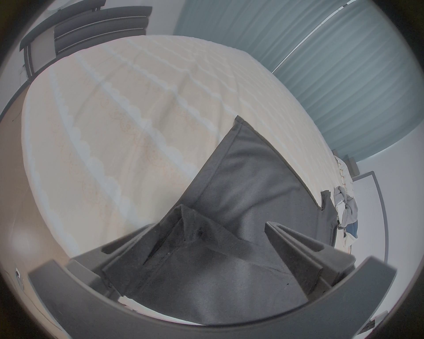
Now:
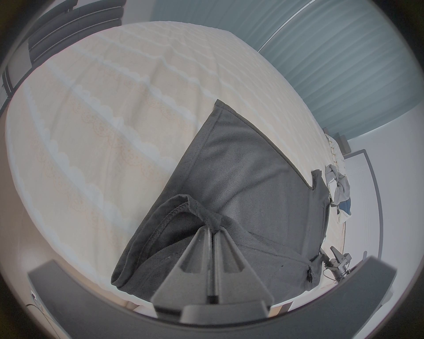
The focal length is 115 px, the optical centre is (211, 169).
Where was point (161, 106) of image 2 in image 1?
[187, 115]
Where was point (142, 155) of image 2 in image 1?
[166, 157]
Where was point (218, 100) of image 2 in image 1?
[238, 116]
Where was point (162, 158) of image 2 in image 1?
[185, 163]
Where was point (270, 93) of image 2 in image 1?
[283, 114]
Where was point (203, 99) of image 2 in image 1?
[224, 114]
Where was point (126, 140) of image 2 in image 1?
[152, 142]
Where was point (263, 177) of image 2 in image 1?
[277, 192]
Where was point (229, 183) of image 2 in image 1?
[245, 195]
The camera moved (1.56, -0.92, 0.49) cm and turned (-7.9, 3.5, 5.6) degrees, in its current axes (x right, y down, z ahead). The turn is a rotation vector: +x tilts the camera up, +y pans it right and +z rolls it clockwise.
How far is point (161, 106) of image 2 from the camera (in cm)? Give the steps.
Match in image 1: (187, 115)
Lens distortion: too large to triangulate
Depth by eye: about 14.2 cm
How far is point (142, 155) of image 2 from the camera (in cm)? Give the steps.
Match in image 1: (166, 157)
Lens distortion: too large to triangulate
Depth by eye: about 11.6 cm
